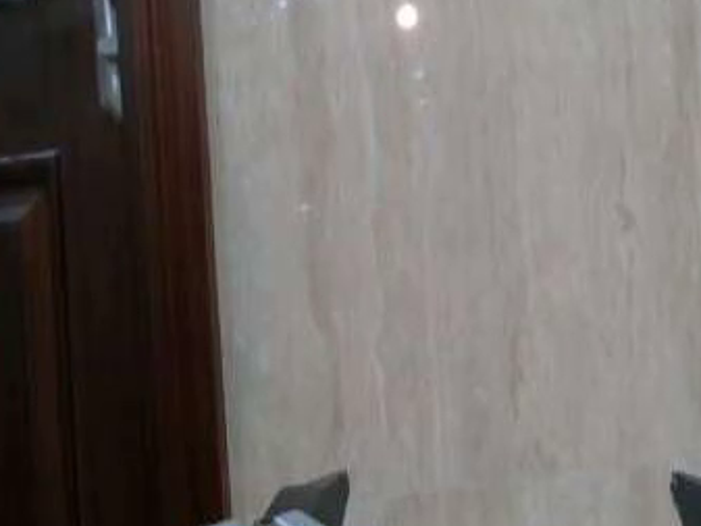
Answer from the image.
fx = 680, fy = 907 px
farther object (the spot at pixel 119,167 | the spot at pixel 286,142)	the spot at pixel 119,167
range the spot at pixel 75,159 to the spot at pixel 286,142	26.2 cm
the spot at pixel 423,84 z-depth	59.8 cm
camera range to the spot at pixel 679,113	56.1 cm
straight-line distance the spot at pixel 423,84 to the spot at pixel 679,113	23.3 cm
